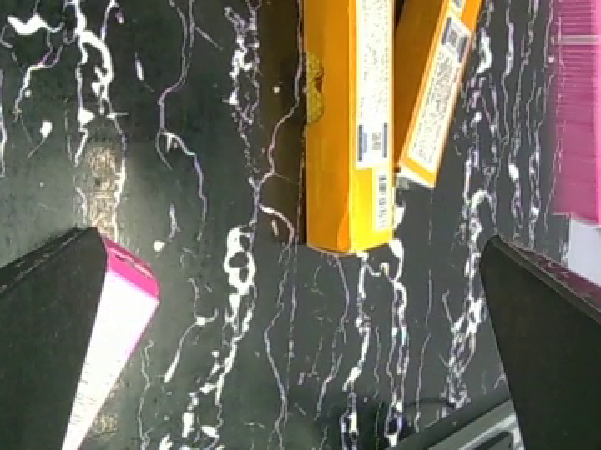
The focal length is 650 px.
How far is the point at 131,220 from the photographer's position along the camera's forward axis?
0.345 m

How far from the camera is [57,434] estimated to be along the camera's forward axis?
0.410 feet

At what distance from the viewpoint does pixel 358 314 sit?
508 millimetres

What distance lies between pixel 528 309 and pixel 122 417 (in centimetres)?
28.7

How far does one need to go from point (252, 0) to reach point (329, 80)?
0.070 metres

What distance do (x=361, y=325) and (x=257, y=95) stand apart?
208 mm

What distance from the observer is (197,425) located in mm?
401

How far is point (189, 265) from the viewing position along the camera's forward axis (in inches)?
14.89

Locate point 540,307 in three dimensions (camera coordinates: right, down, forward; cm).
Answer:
(4.3, 1.5, 11.7)

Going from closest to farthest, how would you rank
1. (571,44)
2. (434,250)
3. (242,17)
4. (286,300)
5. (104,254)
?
(104,254) → (571,44) → (242,17) → (286,300) → (434,250)

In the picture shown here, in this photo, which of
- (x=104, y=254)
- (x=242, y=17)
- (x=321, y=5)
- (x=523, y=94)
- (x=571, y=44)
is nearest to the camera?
(x=104, y=254)

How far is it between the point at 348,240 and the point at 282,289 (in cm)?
5.6

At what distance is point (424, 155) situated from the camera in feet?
1.552

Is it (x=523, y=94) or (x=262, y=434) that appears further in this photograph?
(x=523, y=94)

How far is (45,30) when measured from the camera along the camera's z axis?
0.295 meters

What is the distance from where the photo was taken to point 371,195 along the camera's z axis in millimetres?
432

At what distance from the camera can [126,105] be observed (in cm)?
33.2

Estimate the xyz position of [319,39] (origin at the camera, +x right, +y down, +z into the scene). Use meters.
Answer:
(0.012, -0.120, 0.412)

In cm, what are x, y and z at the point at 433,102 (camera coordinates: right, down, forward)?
(9.8, -9.0, 47.2)

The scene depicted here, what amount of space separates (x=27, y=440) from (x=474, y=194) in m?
0.560

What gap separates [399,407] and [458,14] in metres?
0.331

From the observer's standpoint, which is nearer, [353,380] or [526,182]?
[353,380]
